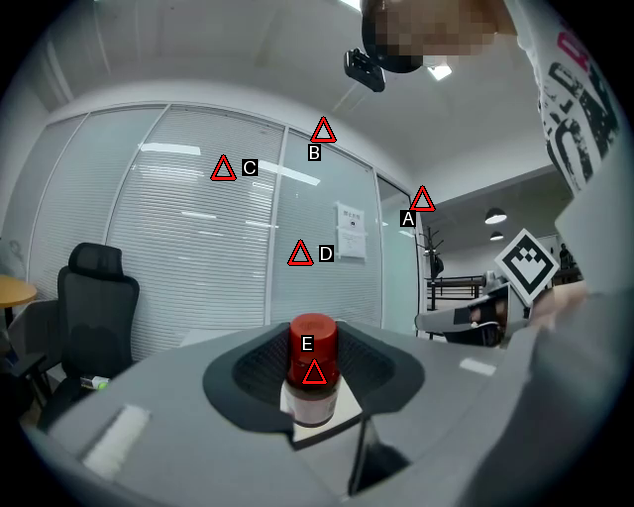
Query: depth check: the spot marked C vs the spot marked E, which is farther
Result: The spot marked C
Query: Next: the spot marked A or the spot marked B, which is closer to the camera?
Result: The spot marked B
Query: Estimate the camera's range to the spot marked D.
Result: About 40.6 in
